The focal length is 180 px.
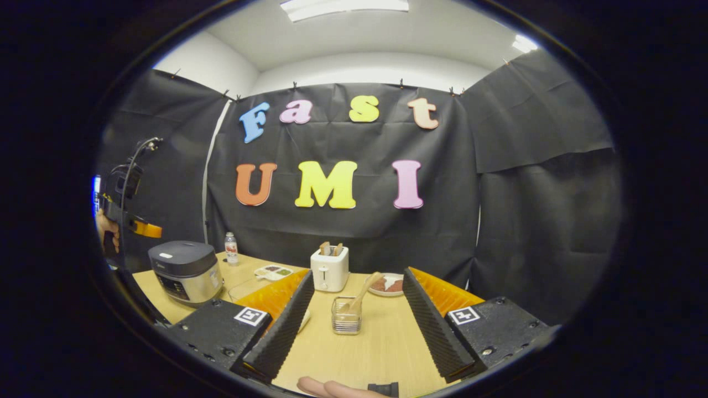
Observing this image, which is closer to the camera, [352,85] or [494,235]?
[494,235]

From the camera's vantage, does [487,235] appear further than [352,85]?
No

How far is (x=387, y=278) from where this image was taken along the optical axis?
2.420ft

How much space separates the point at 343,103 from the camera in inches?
41.90

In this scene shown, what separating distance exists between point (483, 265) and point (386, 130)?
1.115 metres

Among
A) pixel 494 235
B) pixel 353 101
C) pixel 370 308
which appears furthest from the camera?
pixel 353 101

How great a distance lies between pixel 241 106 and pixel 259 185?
3.038 feet

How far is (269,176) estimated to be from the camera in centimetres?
102.5

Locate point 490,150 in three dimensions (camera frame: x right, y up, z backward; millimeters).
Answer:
(806, 351, -790)

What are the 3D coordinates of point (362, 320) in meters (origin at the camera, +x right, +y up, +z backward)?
(0.019, -0.411, -0.430)

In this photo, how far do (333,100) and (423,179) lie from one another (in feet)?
2.874

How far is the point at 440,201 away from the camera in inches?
36.91

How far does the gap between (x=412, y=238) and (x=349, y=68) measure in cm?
167.6

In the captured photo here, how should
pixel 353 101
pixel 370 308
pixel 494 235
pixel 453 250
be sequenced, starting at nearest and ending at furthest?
pixel 370 308, pixel 494 235, pixel 453 250, pixel 353 101

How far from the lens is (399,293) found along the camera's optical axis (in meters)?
0.593

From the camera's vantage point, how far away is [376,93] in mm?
1054

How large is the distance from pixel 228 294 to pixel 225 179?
0.945 meters

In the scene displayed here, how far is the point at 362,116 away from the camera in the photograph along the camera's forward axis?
1043mm

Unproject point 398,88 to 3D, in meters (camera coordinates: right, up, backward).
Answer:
(0.321, 0.972, -1.050)

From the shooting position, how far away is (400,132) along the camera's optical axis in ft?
3.285

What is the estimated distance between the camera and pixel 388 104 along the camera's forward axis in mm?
1042

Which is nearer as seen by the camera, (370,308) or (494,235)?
(370,308)

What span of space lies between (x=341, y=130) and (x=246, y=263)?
41.95 inches
